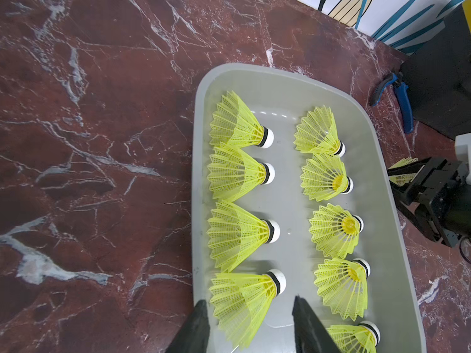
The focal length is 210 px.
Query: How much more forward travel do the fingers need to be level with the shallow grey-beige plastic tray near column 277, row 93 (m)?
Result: 0.241 m
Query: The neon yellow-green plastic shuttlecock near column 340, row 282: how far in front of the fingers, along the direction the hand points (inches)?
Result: 5.1 in
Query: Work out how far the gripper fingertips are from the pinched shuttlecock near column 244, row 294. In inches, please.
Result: 3.7 in
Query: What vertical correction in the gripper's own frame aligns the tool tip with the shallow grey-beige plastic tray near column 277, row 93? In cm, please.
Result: Up by 6.6 cm
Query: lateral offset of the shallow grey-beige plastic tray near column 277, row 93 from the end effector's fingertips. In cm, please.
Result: Right by 3.6 cm
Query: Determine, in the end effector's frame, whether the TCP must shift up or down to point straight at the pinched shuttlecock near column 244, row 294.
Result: Down
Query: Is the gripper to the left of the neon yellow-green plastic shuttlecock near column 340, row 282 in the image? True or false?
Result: True
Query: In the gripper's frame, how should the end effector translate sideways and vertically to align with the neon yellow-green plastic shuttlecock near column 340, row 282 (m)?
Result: Right by 0.115 m, down by 0.135 m
